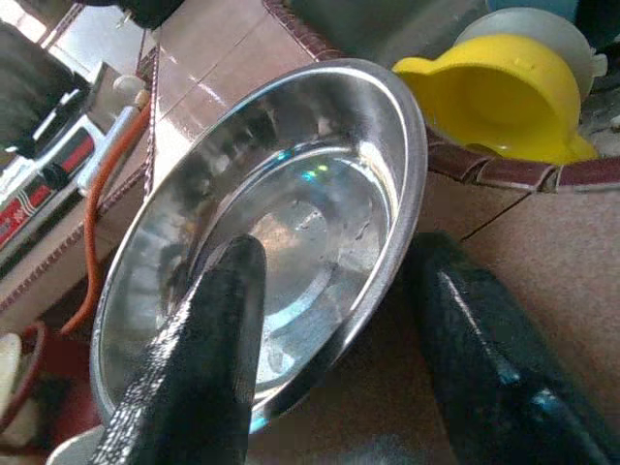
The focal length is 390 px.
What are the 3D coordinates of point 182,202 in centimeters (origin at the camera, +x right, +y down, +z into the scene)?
(-6.4, -1.2, 19.9)

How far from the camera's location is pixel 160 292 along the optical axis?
187 millimetres

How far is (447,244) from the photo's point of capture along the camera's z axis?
90 mm

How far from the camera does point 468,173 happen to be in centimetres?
11.5

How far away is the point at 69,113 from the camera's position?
733 millimetres

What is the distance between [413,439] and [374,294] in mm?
33

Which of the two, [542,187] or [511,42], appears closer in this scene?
[542,187]

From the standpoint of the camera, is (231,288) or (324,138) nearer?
(231,288)

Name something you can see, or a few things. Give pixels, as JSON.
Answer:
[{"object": "yellow jug", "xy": [505, 98]}]

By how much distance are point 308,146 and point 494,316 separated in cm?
12.9

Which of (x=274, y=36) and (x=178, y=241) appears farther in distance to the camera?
(x=274, y=36)

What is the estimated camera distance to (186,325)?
0.214ft

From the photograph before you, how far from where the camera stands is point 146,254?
19.1 centimetres

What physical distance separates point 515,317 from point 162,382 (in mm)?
59

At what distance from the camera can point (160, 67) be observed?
0.494 meters

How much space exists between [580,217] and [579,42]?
0.669ft

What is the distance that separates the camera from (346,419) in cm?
9.5

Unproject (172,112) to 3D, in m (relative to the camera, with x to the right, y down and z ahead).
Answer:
(-0.122, -0.103, 0.354)
